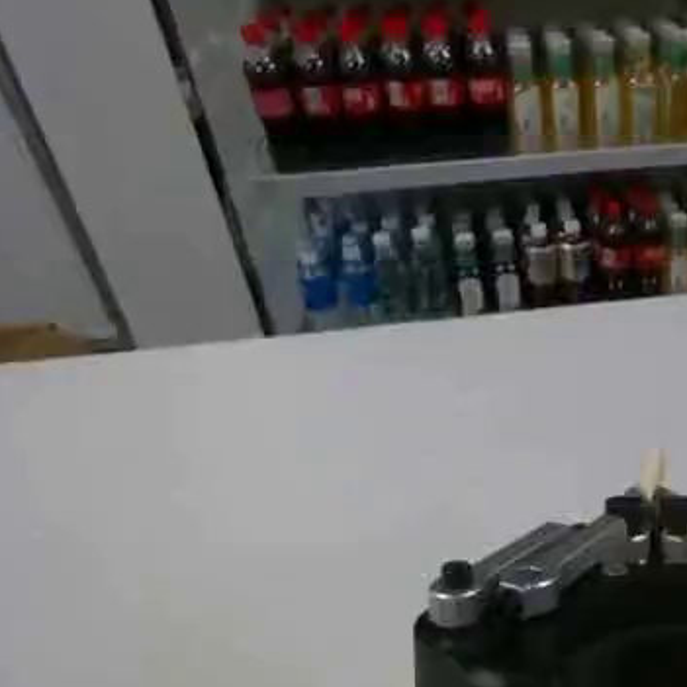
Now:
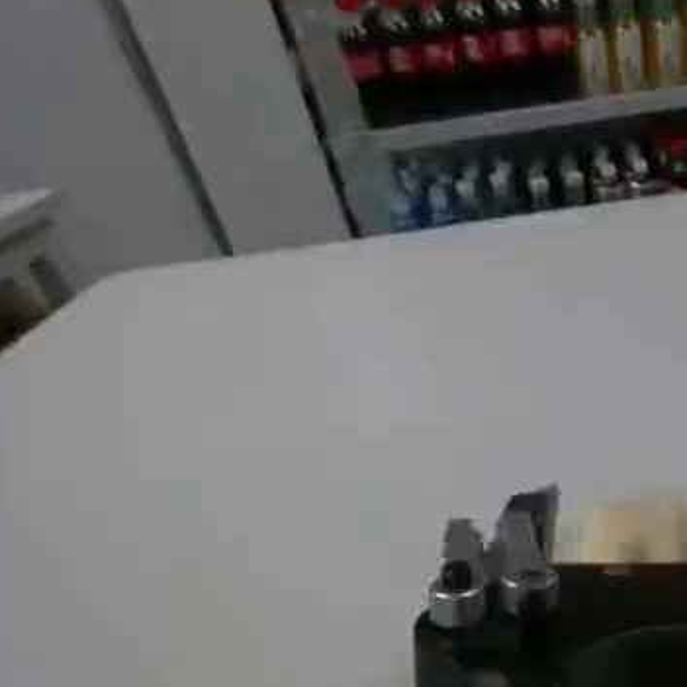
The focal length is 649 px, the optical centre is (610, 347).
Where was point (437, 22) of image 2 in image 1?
[358, 63]
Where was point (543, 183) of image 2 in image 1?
[468, 238]
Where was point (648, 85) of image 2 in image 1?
[584, 144]
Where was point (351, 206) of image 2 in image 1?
[250, 256]
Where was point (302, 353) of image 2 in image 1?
[153, 518]
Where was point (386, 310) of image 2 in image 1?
[272, 451]
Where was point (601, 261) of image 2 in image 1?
[542, 390]
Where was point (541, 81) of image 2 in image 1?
[471, 134]
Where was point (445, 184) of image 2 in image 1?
[360, 234]
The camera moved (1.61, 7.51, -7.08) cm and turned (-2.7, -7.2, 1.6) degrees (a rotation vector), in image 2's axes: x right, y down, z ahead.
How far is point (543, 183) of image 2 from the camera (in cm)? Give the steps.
Match in image 1: (468, 238)
Lens distortion: small
With the camera's turn undone = (468, 238) rotated by (2.7, 7.2, -1.6) degrees = (547, 212)
Shift in y = 212 − 183 = 29 px
Pixels from centre = 212 − 347 = -135 px
Depth = (focal length × move down − pixels from centre × move ahead) ÷ shift = (649 × 7.51 − (-135) × (-7.08)) ÷ 29 = (4873.99 − 955.8) ÷ 29 = 3918.19 ÷ 29 = 135.1 cm
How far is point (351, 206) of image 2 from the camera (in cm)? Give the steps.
Match in image 1: (250, 256)
Lens distortion: small
With the camera's turn undone = (250, 256) rotated by (2.7, 7.2, -1.6) degrees = (345, 239)
Shift in y = 239 − 206 = 33 px
Pixels from centre = 239 − 347 = -108 px
Depth = (focal length × move down − pixels from centre × move ahead) ÷ shift = (649 × 7.51 − (-108) × (-7.08)) ÷ 33 = (4873.99 − 764.64) ÷ 33 = 4109.35 ÷ 33 = 124.5 cm
